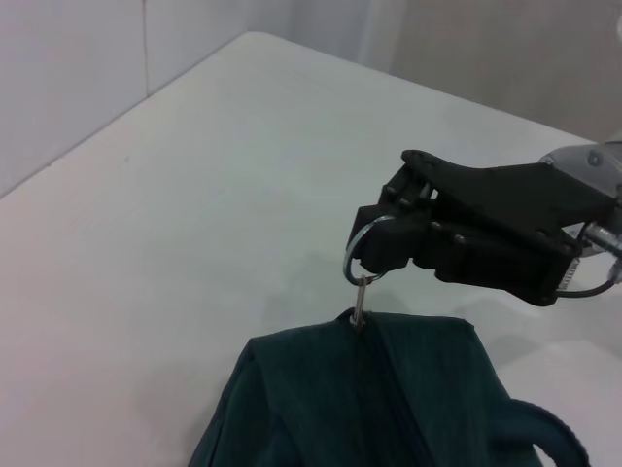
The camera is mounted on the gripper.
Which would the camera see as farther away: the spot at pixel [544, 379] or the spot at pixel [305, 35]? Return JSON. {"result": "spot at pixel [305, 35]"}
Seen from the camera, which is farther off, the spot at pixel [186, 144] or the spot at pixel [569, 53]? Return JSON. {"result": "spot at pixel [569, 53]"}
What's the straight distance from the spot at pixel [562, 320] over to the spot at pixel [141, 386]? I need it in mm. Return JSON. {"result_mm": 331}
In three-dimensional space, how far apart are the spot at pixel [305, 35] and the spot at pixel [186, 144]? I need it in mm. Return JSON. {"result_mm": 437}
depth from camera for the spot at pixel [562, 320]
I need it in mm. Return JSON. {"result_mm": 485}
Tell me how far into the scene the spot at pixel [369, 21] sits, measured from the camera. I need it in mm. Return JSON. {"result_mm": 1195}
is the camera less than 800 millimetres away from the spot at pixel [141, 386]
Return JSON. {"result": true}
